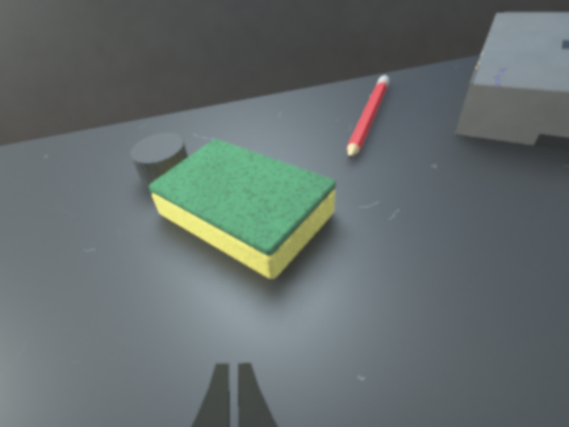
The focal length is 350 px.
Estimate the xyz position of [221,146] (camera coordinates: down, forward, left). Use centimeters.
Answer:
(-4.9, 25.4, 4.8)

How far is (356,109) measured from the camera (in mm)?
331

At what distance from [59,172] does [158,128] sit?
0.102 metres

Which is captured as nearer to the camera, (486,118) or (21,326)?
(21,326)

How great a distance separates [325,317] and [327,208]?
6.9 centimetres

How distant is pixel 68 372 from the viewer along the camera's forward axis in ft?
0.527

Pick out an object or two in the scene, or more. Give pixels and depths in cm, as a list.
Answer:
- cap [158, 155]: 25.4 cm
- pencil [367, 117]: 30.1 cm
- box [553, 82]: 25.3 cm
- sponge [246, 204]: 20.5 cm

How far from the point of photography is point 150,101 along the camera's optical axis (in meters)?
0.673

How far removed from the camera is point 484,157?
26.7 centimetres

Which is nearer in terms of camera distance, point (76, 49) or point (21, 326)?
point (21, 326)

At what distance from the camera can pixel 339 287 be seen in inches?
7.57

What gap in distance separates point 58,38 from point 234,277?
0.622 m

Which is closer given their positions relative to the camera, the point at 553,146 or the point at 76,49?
the point at 553,146

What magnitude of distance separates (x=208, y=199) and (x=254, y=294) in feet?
0.213

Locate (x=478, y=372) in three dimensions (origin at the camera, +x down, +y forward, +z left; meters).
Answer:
(0.067, 0.159, -0.080)

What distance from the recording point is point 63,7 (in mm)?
536

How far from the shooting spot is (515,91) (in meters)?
0.254

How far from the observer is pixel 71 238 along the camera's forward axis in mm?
229
